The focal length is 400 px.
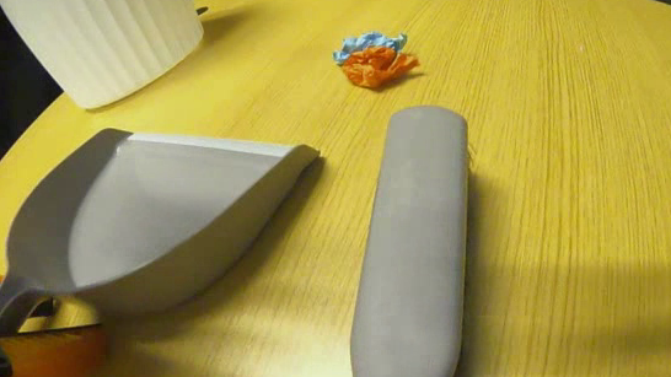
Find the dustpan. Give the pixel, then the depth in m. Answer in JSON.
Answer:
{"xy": [153, 224], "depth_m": 0.249}

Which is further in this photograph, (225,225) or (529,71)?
(529,71)

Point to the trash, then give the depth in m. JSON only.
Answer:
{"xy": [374, 60], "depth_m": 0.281}

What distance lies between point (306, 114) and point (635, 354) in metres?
0.26

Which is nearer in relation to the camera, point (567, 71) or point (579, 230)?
point (579, 230)

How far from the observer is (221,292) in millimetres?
200

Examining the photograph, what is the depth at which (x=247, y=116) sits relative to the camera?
304 millimetres

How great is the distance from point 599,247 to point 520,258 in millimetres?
44

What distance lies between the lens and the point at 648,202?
17.3 cm

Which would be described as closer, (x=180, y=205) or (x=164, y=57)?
(x=180, y=205)

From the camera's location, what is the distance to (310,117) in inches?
11.08

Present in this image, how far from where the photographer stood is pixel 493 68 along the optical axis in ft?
0.93

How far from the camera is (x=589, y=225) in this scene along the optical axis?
0.569ft

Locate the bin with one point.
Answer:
(105, 14)

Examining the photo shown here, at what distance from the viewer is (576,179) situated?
0.637 ft

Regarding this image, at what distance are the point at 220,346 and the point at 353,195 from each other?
0.12 metres

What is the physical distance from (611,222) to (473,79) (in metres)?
0.16

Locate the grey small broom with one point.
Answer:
(403,272)

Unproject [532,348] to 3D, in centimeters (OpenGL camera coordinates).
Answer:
(8.4, -7.6, -14.1)

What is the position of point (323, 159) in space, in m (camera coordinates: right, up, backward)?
(-0.008, 0.021, -0.248)

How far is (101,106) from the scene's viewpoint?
41.4 cm
